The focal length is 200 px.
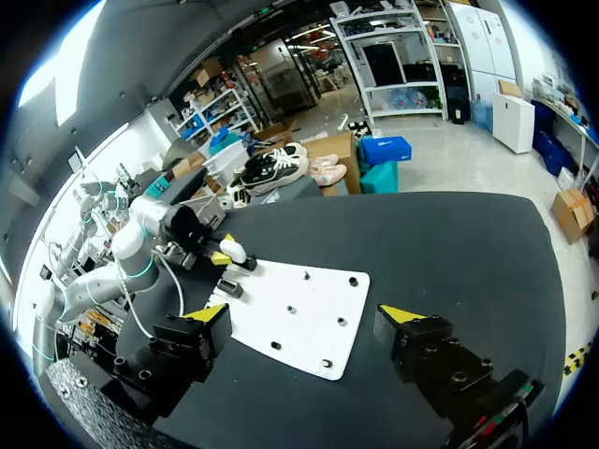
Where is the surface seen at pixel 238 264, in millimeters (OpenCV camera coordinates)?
(-128, 58, 370)

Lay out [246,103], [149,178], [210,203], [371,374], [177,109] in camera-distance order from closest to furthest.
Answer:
[371,374]
[210,203]
[246,103]
[149,178]
[177,109]

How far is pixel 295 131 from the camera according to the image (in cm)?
339.4

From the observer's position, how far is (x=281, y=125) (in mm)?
2495

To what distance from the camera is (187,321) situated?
69mm

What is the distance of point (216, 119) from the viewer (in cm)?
322.5

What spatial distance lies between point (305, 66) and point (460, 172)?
463.5 cm

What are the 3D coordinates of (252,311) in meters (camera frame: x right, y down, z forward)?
(-0.087, 0.131, 0.310)

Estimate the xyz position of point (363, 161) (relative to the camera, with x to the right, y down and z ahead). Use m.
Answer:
(0.419, -0.515, 1.271)

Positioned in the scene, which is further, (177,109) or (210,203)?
(177,109)

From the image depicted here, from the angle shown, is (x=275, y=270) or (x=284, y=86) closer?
(x=275, y=270)

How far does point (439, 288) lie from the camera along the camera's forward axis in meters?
0.218

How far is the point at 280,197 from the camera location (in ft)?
2.551

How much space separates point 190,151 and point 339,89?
14.719 ft

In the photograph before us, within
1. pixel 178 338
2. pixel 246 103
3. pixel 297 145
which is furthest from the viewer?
pixel 246 103

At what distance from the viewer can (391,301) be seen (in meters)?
0.240

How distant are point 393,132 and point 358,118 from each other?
925mm

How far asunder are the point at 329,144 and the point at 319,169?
0.444 metres

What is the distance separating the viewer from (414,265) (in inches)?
10.19

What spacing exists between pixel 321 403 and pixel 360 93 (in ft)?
11.687

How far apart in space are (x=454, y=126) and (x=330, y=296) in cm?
287.3

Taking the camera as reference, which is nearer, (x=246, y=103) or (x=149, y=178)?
(x=246, y=103)

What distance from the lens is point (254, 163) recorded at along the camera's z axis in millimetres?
835
